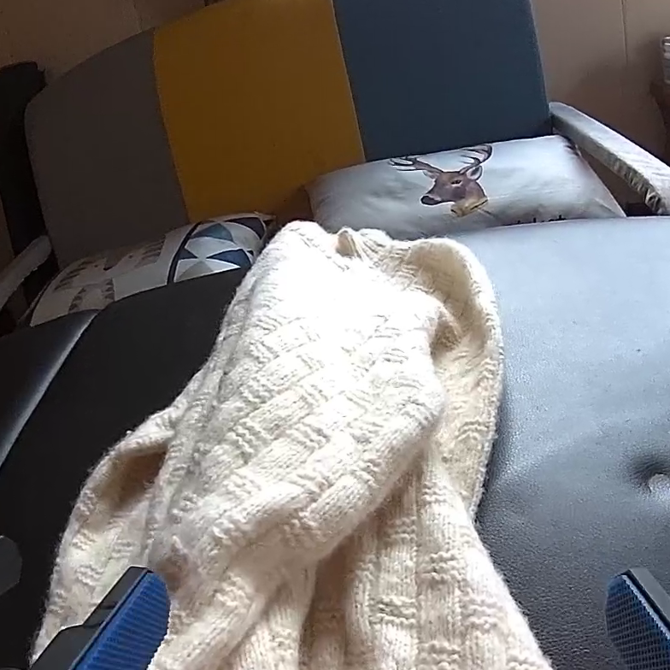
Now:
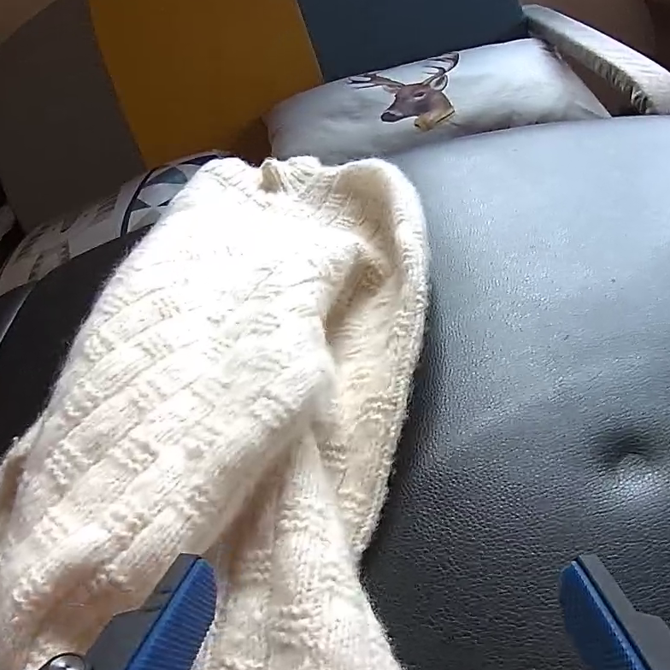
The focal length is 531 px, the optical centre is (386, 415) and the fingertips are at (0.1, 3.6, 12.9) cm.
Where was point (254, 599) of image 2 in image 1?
[404, 553]
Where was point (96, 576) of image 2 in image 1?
[290, 521]
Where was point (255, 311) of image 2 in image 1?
[383, 346]
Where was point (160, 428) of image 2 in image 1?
[327, 419]
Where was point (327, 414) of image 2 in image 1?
[439, 429]
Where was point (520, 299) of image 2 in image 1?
[568, 361]
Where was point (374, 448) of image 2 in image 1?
[473, 458]
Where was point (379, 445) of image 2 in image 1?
[477, 456]
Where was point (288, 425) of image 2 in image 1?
[431, 426]
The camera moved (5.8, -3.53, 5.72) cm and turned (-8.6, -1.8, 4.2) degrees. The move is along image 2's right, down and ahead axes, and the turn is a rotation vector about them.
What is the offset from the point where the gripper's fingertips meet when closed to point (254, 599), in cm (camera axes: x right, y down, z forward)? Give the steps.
Same point in image 1: (404, 553)
Lens distortion: noticeable, but triangulation still works here
With the camera's turn undone = (404, 553) rotated by (8.6, 1.8, -4.2) degrees = (427, 469)
Disparity in x = 427 - 254 = 173 px
Pixels from centre = 427 - 386 = 41 px
Depth = (focal length * move right - pixels from centre * move ahead) / disparity = (531 * 5.8 - 41 * 5.72) / 173 = (3079.8 - 234.52) / 173 = 2845.28 / 173 = 16.4 cm
Right of the camera ≈ -4.4 cm
Down from the camera ≈ 6.1 cm
Offset = (right, down, depth) - fingertips = (-4.4, 6.1, 16.4) - (0.1, 3.6, 12.9) = (-4.5, 2.5, 3.5) cm
Between the fingers? no
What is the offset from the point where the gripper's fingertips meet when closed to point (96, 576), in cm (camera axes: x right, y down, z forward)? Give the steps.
Same point in image 1: (290, 521)
Lens distortion: too large to triangulate
Depth by eye ≈ 13.3 cm
Right of the camera ≈ -8.4 cm
Down from the camera ≈ 4.7 cm
Offset = (right, down, depth) - fingertips = (-8.4, 4.7, 13.3) - (0.1, 3.6, 12.9) = (-8.5, 1.1, 0.4) cm
Between the fingers? no
